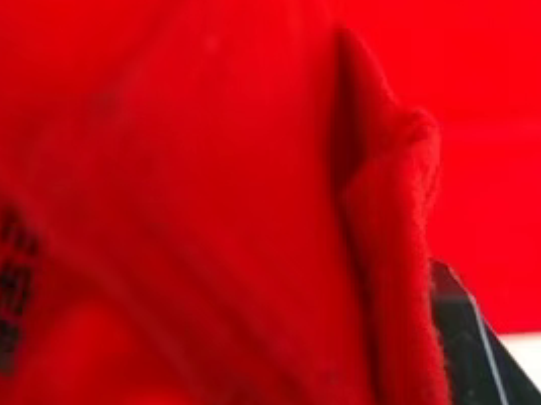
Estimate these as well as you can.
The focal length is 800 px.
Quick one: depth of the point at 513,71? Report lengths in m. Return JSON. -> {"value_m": 0.190}
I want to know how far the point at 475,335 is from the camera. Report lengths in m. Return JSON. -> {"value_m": 0.066}
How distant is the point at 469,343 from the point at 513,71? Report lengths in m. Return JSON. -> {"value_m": 0.139}
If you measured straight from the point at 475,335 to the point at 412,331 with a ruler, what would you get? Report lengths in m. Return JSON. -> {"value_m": 0.006}
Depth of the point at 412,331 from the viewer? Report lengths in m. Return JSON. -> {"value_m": 0.064}
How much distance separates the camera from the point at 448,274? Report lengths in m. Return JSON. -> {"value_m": 0.071}
